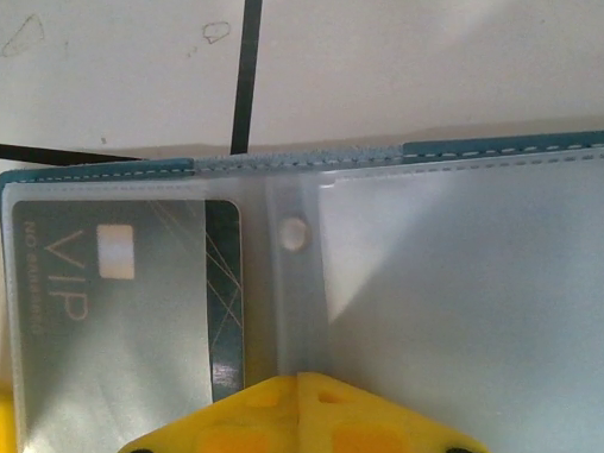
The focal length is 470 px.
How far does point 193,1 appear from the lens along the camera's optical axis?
0.325 ft

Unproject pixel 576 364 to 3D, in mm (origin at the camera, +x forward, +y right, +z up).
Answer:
(74, 42, -21)

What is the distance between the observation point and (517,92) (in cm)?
7.9

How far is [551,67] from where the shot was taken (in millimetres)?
77

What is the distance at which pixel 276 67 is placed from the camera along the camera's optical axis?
0.307 feet

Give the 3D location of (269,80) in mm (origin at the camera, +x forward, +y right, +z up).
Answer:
(94, -7, 29)

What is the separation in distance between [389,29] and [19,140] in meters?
0.097

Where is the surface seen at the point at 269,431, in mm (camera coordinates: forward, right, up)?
(70, -5, -30)

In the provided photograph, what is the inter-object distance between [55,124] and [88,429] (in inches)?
2.87

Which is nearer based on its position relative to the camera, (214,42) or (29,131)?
(214,42)

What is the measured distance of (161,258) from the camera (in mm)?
89

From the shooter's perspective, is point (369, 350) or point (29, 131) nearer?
point (369, 350)

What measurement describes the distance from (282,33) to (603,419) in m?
0.087

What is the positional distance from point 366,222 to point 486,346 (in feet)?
0.093

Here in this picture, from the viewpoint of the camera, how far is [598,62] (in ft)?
0.246

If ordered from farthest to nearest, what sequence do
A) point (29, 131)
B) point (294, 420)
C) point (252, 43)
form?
1. point (29, 131)
2. point (252, 43)
3. point (294, 420)

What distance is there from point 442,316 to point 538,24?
5.0 cm

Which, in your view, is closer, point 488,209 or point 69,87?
point 488,209

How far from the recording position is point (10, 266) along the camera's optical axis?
0.327 ft

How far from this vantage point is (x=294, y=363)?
0.289 ft

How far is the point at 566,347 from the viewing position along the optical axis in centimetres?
7.4

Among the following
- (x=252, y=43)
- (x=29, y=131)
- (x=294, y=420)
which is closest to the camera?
(x=294, y=420)
